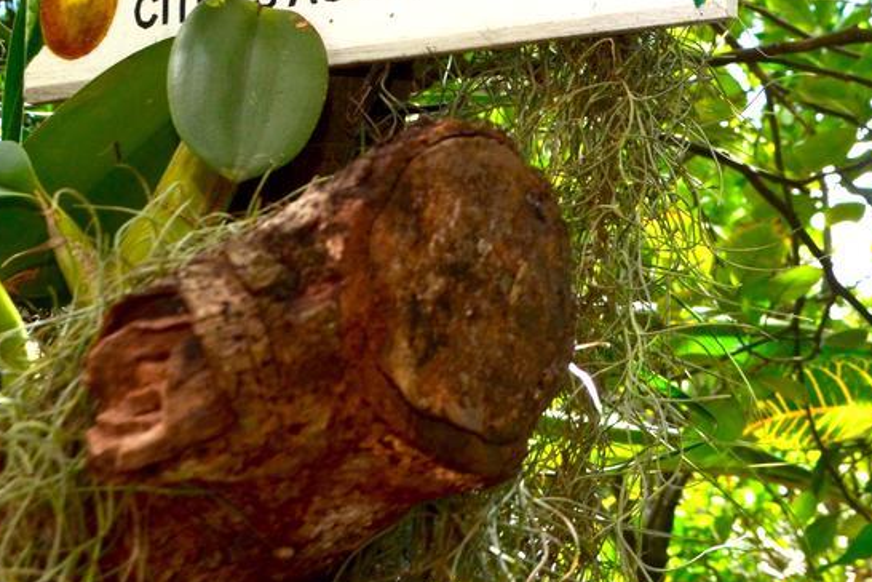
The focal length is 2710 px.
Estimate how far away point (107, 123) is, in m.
1.54
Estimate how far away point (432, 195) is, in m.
1.30
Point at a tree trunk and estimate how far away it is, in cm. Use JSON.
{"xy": [331, 370], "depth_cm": 126.4}
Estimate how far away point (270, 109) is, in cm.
149.2
